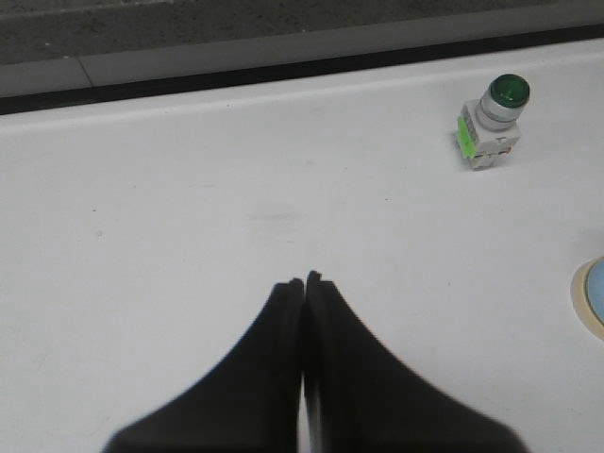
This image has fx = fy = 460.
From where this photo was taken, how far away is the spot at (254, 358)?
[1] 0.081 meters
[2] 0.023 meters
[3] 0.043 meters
1
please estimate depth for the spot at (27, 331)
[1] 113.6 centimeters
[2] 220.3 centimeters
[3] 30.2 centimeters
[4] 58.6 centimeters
3
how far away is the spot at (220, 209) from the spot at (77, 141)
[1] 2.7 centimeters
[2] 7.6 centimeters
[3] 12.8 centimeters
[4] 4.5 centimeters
3
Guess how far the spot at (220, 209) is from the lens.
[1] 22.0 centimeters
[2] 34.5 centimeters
2
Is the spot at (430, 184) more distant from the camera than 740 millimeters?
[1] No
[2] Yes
1
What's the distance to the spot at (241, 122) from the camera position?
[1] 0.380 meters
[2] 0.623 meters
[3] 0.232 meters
1
